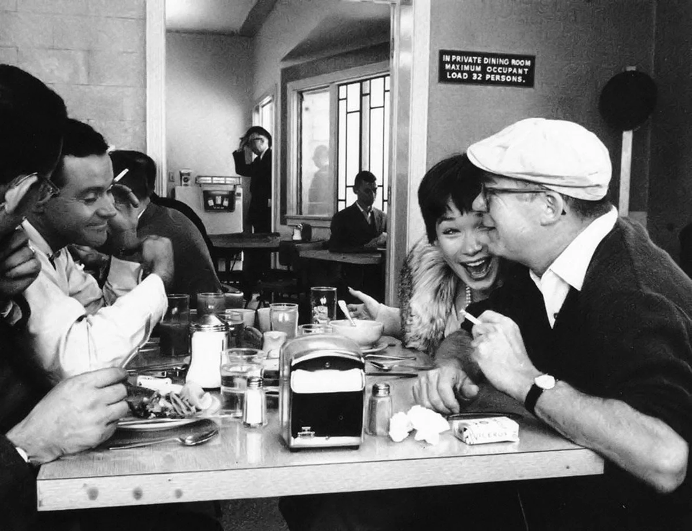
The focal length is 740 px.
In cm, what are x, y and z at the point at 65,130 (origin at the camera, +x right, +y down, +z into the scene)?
(-73, -35, 192)

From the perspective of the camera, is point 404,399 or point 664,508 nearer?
point 664,508

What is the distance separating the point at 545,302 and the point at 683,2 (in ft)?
12.9

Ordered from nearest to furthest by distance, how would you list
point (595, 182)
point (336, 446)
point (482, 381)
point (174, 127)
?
point (336, 446) → point (595, 182) → point (482, 381) → point (174, 127)

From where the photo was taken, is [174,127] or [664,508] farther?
[174,127]

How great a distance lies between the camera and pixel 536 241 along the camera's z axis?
1654 mm

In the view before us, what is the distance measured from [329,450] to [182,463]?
0.26m

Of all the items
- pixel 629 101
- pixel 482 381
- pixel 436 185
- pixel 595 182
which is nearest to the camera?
pixel 595 182

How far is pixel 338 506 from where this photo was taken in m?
1.68

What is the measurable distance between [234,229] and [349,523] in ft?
25.7

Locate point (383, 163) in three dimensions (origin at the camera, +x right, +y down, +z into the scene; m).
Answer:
(0.43, -1.16, 8.44)

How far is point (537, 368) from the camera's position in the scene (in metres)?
1.77

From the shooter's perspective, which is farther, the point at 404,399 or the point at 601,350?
the point at 404,399

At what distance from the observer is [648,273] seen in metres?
1.45

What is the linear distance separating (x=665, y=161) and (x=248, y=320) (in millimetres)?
3620

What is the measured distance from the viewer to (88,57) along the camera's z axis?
4.07 m

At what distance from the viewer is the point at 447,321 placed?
2387 mm

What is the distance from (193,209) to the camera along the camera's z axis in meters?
9.24

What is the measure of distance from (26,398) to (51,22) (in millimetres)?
3088

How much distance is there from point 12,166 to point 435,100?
360cm

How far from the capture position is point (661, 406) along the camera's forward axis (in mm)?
1275

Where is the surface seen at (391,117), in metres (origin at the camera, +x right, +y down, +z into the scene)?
(0.29, -0.95, 4.78)

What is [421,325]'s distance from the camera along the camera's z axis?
2354 mm
